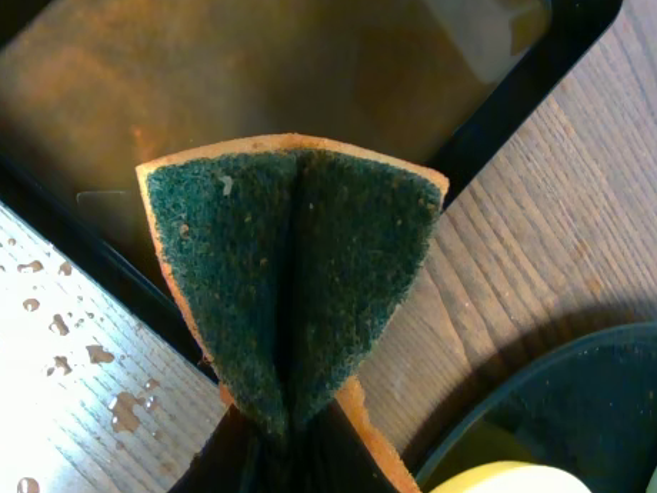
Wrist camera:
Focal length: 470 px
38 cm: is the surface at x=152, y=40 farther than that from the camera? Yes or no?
no
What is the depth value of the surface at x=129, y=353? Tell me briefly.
Roughly 21.2 cm.
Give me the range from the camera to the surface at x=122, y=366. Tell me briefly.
Depth: 21.2 cm.
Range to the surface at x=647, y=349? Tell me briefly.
I'd estimate 31.5 cm.
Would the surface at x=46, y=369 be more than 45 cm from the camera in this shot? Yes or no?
no
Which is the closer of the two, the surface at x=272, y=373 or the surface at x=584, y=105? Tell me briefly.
Should be the surface at x=272, y=373.
